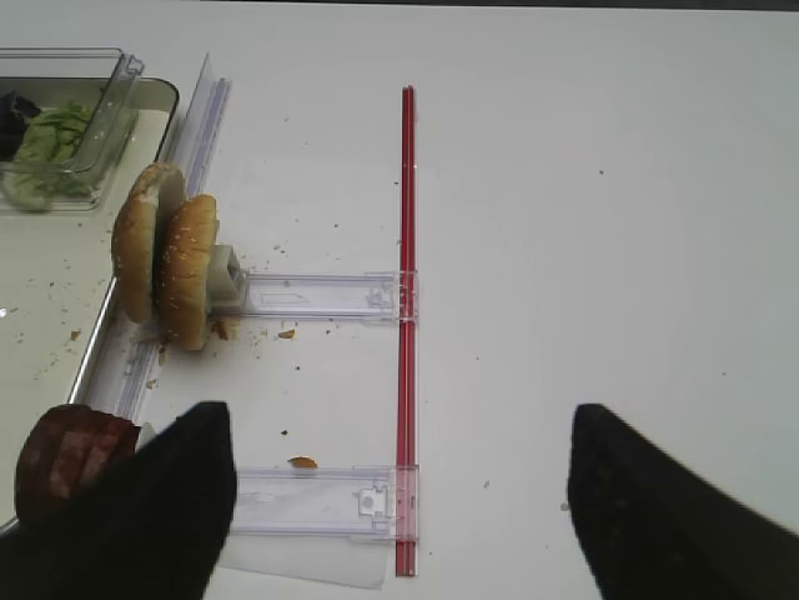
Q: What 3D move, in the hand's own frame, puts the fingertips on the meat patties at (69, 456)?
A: 149 mm left, 101 mm down, 130 mm forward
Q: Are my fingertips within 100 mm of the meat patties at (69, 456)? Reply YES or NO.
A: NO
